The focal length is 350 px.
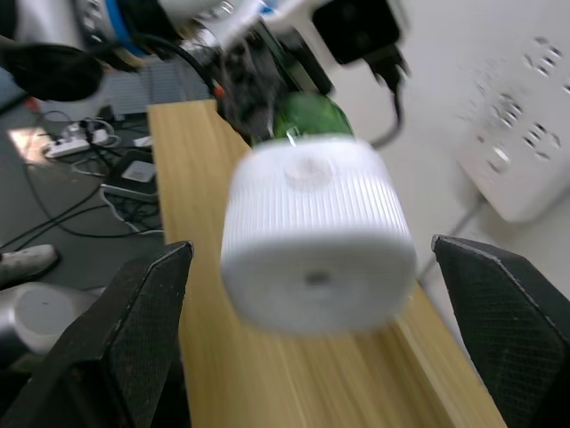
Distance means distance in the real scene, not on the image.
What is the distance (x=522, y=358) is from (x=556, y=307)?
0.012 meters

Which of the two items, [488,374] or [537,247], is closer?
[488,374]

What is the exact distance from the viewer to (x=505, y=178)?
265 millimetres

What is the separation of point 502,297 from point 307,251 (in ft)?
0.143

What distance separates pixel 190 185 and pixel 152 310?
451 mm

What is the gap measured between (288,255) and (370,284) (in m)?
0.027

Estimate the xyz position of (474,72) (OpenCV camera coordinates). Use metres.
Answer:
(0.168, -0.124, 0.306)

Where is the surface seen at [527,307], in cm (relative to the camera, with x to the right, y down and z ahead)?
(4.5, 1.8, 6.4)

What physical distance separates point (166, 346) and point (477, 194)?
322 millimetres

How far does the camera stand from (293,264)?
0.092 m

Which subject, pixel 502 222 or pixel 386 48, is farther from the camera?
pixel 502 222

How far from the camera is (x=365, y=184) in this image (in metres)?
0.096

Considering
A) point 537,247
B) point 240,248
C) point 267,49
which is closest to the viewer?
point 240,248

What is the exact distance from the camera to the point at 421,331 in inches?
15.33

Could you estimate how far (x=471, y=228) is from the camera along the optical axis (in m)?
0.339

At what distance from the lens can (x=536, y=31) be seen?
223 millimetres

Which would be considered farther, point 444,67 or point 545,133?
point 444,67

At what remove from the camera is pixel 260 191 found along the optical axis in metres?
0.099

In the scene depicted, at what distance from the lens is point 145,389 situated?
6.9 centimetres

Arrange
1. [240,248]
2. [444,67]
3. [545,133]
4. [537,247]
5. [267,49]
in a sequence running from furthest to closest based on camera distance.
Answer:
[444,67] → [537,247] → [545,133] → [267,49] → [240,248]

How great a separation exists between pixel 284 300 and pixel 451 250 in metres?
0.048

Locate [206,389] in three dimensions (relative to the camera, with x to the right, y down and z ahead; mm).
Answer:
(-74, 165, 325)

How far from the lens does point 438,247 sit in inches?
3.82
